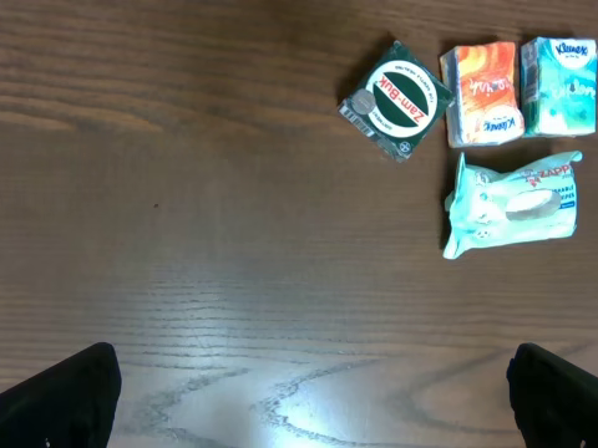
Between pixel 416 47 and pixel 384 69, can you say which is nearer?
pixel 384 69

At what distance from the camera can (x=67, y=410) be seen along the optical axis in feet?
0.27

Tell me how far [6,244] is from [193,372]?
162 mm

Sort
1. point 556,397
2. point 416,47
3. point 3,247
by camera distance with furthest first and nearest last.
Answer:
point 416,47
point 3,247
point 556,397

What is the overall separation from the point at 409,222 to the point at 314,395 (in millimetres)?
159

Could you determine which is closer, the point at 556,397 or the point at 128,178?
the point at 556,397

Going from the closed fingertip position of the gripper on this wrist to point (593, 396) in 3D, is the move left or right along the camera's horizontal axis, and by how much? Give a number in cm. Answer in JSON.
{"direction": "right", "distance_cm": 4.7}

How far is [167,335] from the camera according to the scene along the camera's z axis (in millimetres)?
307

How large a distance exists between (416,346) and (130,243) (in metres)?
0.24

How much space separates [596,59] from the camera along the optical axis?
12.05 inches

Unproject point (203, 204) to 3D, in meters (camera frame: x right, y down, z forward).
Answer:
(-0.071, -0.014, 0.305)

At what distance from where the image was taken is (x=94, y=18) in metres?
0.29

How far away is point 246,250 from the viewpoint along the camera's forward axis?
311mm

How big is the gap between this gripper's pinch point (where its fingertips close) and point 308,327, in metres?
0.23

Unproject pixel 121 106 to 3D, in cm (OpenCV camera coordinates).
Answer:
(-12.7, -8.5, 29.3)

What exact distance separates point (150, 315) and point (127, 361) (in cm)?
3.8

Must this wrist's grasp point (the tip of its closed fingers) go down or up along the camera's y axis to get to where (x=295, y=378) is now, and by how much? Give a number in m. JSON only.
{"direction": "down", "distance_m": 0.089}

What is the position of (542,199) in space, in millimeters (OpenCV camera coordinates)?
(183, -18, 297)

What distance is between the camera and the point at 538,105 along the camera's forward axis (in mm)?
306

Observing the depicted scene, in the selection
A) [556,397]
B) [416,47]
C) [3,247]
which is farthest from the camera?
[416,47]

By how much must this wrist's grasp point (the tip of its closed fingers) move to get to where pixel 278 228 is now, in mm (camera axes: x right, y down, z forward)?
(-17, -30, 217)

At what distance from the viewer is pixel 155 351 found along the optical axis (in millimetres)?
306

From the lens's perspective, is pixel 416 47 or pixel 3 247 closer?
pixel 3 247

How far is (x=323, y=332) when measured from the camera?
322 mm

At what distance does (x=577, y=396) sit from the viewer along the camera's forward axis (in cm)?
6.8

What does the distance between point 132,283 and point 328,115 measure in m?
0.19

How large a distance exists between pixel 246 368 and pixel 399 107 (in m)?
0.23
